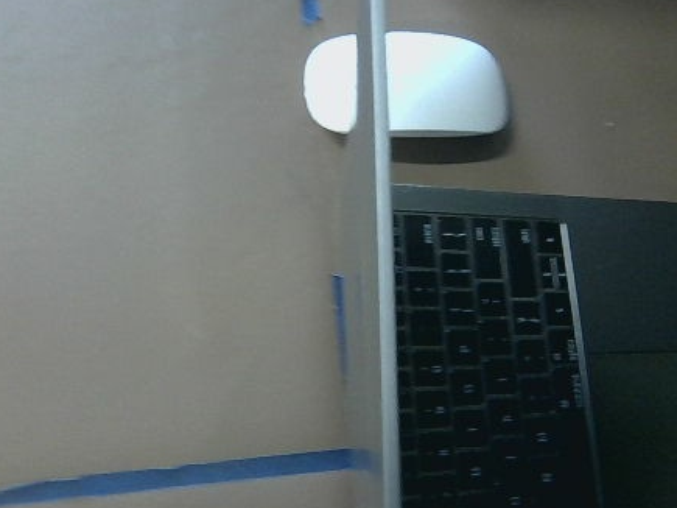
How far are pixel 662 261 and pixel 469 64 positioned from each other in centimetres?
15.2

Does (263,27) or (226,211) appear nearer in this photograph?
(226,211)

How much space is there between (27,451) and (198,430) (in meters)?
0.078

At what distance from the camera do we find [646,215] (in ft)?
1.324

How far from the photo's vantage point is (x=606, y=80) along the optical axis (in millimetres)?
436

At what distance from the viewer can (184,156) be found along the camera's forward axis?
14.94 inches

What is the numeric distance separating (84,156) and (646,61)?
1.100 ft

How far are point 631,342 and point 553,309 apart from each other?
0.047 metres

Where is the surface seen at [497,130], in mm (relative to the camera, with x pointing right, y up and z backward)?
(89, 69, -405)

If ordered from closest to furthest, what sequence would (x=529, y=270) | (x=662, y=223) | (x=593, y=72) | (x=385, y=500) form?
1. (x=385, y=500)
2. (x=529, y=270)
3. (x=662, y=223)
4. (x=593, y=72)

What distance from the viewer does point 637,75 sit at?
441mm

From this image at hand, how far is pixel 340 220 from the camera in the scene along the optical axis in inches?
15.21

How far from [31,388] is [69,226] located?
0.080 m

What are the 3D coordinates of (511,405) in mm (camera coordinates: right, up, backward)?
(84, -74, -352)

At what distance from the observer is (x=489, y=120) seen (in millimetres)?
403

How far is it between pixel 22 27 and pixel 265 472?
26.3cm

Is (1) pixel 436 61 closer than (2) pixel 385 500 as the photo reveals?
No

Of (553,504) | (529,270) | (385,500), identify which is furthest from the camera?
(529,270)

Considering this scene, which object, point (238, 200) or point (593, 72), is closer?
point (238, 200)

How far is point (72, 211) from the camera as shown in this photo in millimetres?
361

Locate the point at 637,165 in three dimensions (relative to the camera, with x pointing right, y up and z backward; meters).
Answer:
(0.175, 0.051, -0.424)

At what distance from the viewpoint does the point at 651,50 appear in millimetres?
447

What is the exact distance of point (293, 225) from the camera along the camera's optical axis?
1.251 ft
